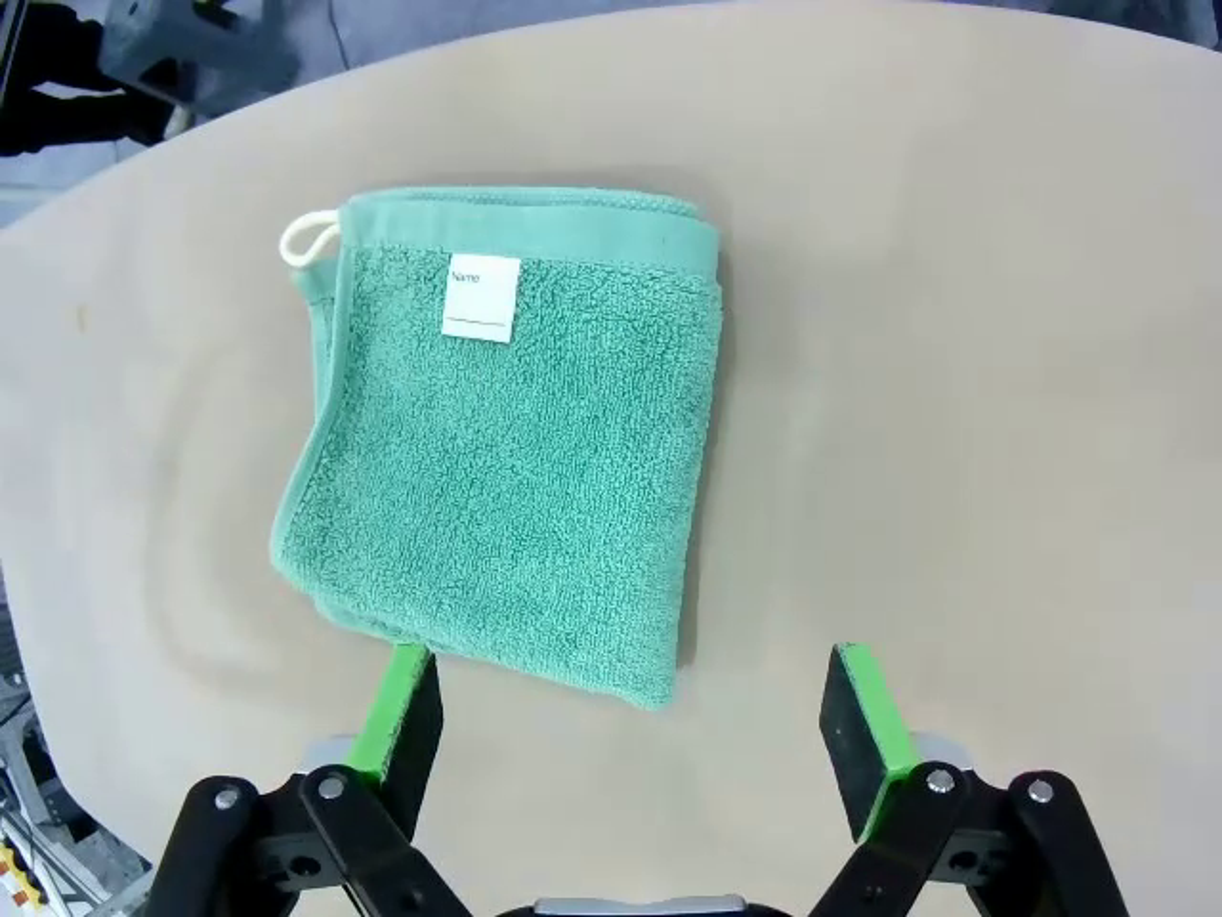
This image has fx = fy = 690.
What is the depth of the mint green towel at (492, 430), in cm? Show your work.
True size ≈ 17.9 cm
Endpoints: (465, 653), (522, 188)
Size in pixels = √((522 − 465)² + (653 − 188)²) = 468 px
Distance from the camera = focal length × true size ÷ size in pixels = 690 × 17.9 ÷ 468 = 26.4 cm
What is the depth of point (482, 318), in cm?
24.4
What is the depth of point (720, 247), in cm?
23.2
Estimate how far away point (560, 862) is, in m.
0.305
